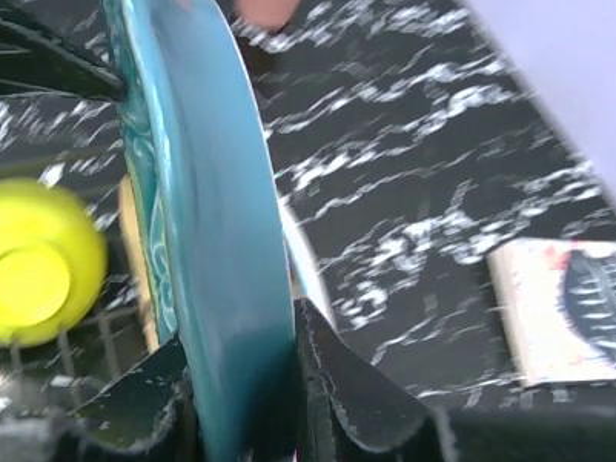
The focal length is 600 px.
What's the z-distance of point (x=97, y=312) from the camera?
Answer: 453mm
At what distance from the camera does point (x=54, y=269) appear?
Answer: 353mm
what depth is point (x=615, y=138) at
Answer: 644mm
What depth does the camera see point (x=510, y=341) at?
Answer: 552mm
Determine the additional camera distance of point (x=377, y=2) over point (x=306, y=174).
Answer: 134mm
